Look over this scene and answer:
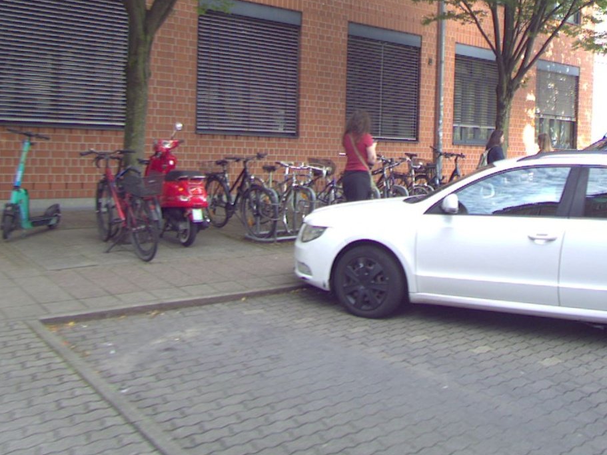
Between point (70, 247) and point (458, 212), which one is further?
point (70, 247)

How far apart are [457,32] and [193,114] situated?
769cm

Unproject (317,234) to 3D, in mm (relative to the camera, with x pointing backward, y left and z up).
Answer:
(-6055, -139, -59)

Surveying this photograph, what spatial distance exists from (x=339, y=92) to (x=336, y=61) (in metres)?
0.64

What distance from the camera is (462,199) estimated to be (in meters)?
5.55

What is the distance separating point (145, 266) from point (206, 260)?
77cm

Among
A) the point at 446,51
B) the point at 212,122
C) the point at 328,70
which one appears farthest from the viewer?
the point at 446,51

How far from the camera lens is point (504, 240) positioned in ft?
17.1

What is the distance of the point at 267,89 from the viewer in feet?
43.3

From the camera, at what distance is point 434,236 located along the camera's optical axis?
5.46 metres

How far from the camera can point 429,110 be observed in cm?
1594

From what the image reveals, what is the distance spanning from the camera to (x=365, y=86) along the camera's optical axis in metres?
14.7

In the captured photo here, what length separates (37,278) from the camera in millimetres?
6244

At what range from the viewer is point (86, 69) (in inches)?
439

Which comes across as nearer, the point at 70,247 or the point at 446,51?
the point at 70,247

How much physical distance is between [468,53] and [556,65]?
4006 millimetres

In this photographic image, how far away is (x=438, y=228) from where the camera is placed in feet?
17.9

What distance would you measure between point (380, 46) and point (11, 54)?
25.9 feet

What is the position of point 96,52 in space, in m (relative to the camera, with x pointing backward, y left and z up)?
(-11.17, 3.47, 2.84)

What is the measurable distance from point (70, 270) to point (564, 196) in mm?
4612

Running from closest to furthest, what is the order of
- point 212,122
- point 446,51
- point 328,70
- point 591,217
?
point 591,217 → point 212,122 → point 328,70 → point 446,51

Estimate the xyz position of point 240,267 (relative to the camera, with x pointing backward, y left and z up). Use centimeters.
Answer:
(-708, 65, -40)

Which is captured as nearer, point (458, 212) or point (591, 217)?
point (591, 217)
